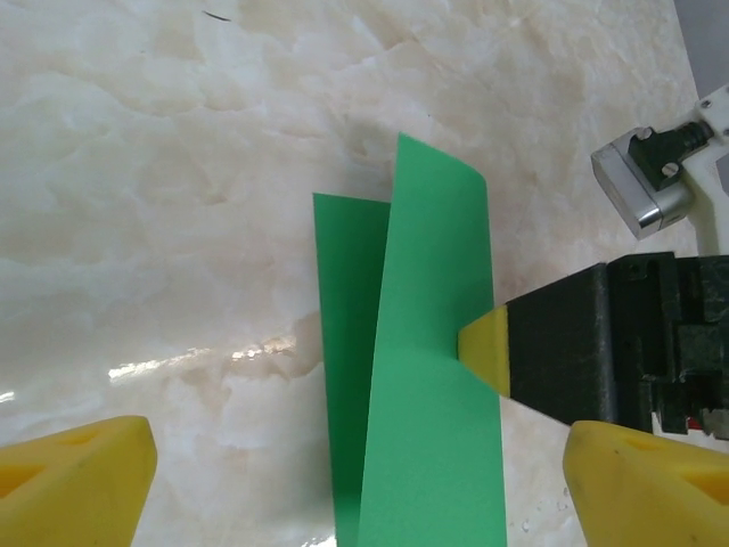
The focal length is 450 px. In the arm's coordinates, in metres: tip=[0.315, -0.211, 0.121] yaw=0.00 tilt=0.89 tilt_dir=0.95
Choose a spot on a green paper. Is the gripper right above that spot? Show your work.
Green paper: at (350, 225)
Where the gripper would land: (204, 411)
Gap right in the picture: about 0.066 m
Gap up in the picture: about 0.091 m
Picture right, in the arm's axes = (cos(yaw), sin(yaw)) = (cos(0.00), sin(0.00)) = (1.000, 0.000)
Picture up, in the arm's axes = (-sin(yaw), cos(yaw)) = (0.000, 1.000)
Move = gap right * picture right + gap up * picture up = 0.066 * (1.000, 0.000) + 0.091 * (0.000, 1.000) = (0.066, 0.091) m
Target = tip + move = (0.315, -0.211) + (0.066, 0.091) = (0.381, -0.120) m
Length of the move = sqrt(0.066^2 + 0.091^2) = 0.112 m
Lined up (within 0.02 m)? 0.112 >= 0.02, so no
